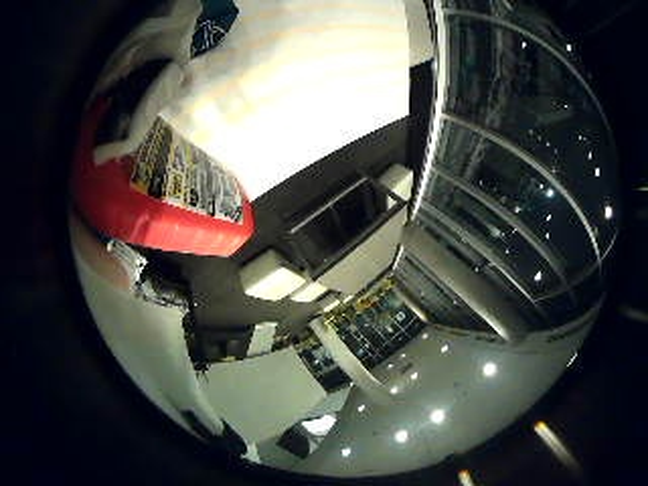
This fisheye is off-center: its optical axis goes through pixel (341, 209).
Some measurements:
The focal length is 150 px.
1. is the spot at pixel <312, 67> nearer to camera compared to the spot at pixel <363, 314>
1: Yes
2: No
1
2. What depth does the camera see the spot at pixel <318, 276> at?
1: 1002 millimetres
2: 511 millimetres
1
3. What's the distance to the spot at pixel <403, 262> from the camera position?
1: 1546 millimetres
2: 4738 millimetres
3: 883 millimetres
4: 2707 millimetres
2
4. is the spot at pixel <288, 77> behind the spot at pixel <252, 284> depth-wise
1: Yes
2: No
2
